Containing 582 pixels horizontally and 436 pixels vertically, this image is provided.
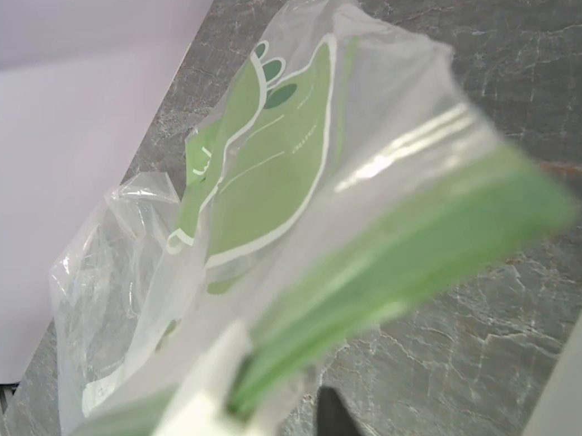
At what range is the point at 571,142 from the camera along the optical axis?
0.718 ft

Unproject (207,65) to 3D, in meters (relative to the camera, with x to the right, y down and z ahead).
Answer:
(-0.100, -0.170, 0.432)

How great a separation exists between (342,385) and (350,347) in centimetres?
2.3

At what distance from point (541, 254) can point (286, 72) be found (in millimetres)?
240

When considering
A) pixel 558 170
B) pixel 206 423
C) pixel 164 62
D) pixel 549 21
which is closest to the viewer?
pixel 206 423

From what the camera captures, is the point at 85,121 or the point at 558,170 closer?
the point at 558,170

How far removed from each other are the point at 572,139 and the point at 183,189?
12.58 inches

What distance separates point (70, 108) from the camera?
17.63 inches

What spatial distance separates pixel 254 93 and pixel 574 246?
0.272 m

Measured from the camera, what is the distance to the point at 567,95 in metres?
0.226

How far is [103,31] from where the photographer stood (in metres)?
0.441

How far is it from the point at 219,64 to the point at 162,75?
0.139 m

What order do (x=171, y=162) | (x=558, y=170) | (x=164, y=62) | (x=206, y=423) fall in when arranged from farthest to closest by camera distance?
1. (x=164, y=62)
2. (x=171, y=162)
3. (x=558, y=170)
4. (x=206, y=423)

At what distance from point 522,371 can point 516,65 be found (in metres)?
0.167

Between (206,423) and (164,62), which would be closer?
(206,423)

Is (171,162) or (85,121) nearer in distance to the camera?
(171,162)

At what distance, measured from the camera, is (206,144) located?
388 mm

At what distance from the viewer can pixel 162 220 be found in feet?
1.311

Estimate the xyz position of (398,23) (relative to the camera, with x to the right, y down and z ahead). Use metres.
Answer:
(0.083, -0.144, 0.300)

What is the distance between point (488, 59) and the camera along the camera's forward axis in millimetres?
255

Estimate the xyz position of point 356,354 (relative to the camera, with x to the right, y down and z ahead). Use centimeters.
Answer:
(4.1, 8.1, 25.2)

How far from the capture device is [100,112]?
474mm

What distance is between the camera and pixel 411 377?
23.2 cm
